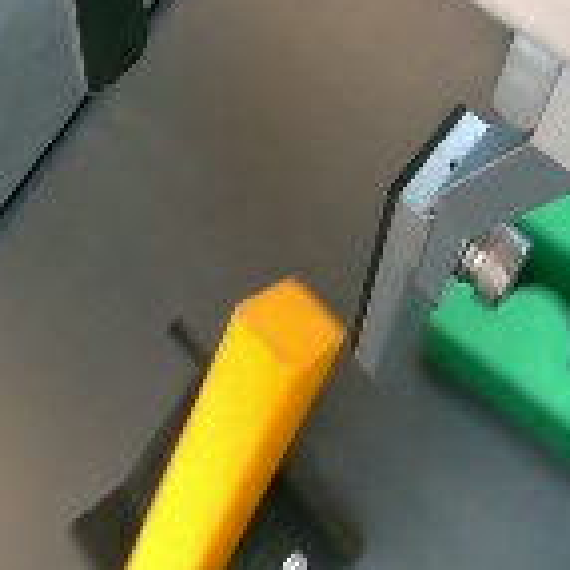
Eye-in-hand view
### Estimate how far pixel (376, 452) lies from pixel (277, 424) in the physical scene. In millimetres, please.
Looks like 124 mm.

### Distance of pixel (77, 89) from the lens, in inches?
It's roughly 16.5 in from the lens.

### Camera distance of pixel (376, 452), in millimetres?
That's 354 mm.

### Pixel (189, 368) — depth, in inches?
The camera is 14.9 in from pixel (189, 368).

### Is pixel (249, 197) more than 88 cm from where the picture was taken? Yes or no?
No.

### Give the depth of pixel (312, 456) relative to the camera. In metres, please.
I'd say 0.358 m.

